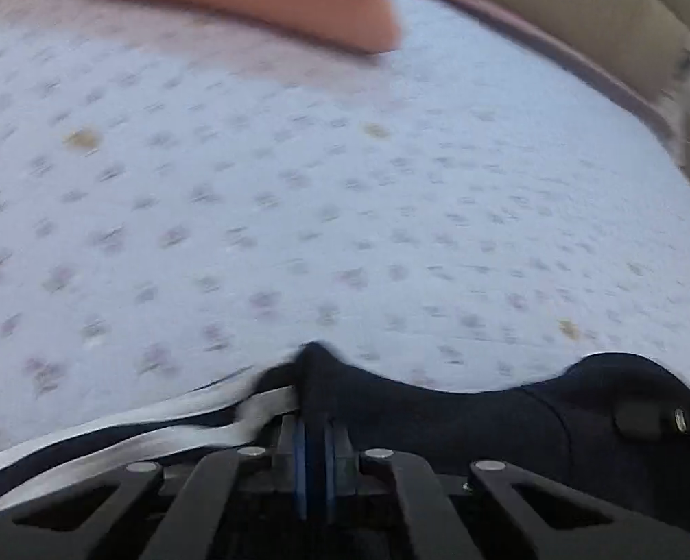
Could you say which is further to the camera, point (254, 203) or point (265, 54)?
point (265, 54)

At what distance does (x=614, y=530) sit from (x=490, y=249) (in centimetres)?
31.7

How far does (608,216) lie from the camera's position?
51.5 centimetres

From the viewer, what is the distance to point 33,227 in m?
0.216

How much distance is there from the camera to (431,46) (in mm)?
575

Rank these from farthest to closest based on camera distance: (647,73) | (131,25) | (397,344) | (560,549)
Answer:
(647,73) > (131,25) > (397,344) > (560,549)

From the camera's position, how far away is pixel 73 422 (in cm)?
17.4

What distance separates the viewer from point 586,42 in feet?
3.597

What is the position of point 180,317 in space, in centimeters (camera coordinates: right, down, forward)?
(-7.6, 1.7, 22.6)

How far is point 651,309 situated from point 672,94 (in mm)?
1274

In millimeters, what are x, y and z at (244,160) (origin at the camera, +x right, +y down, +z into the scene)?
(-62, -75, 308)

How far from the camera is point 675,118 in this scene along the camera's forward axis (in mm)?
1283

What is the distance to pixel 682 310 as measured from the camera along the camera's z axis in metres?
0.488

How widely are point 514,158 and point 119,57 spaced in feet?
1.215

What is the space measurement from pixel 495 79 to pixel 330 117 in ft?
1.092

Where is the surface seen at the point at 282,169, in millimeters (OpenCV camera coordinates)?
(-39, -70, 318)

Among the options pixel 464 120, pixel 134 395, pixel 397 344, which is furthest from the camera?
pixel 464 120

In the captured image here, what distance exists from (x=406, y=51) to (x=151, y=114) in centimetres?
33.8

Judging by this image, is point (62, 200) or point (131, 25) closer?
point (62, 200)

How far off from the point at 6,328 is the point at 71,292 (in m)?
0.036

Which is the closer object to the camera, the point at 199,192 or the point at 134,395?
the point at 134,395

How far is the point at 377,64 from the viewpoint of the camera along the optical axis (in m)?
0.475

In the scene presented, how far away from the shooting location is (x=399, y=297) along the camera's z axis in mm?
296
